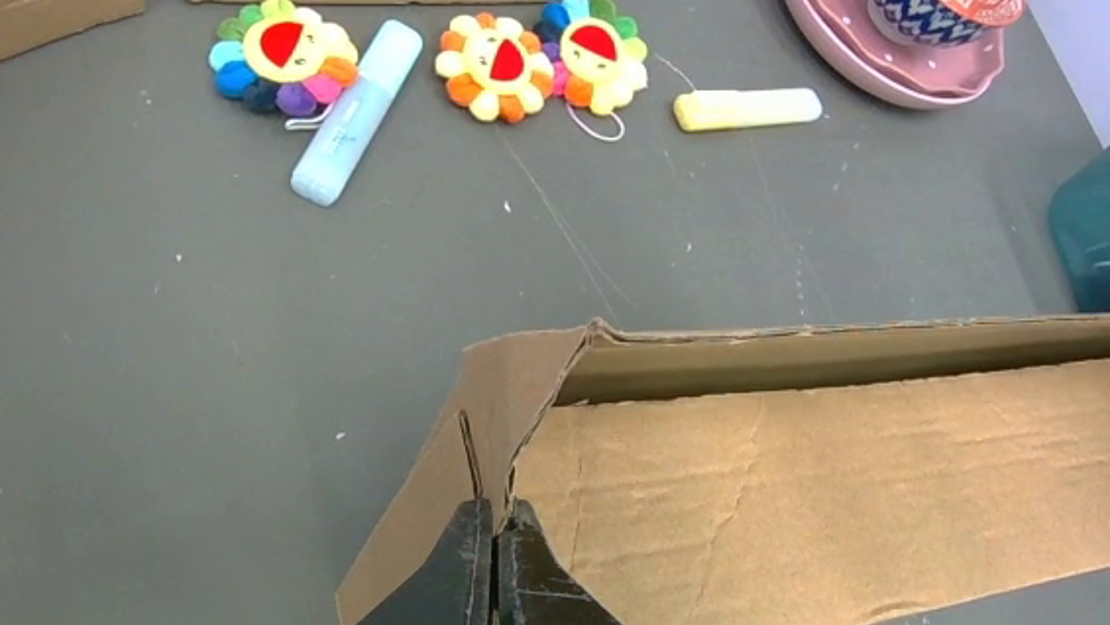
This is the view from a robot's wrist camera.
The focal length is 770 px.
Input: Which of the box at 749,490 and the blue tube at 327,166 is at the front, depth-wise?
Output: The box is closest.
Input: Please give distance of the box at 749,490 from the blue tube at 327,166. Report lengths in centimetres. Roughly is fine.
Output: Approximately 27 cm.
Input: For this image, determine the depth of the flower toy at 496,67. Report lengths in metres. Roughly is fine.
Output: I'd say 0.42 m.
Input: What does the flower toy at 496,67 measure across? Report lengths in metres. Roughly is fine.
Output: Around 0.07 m across.
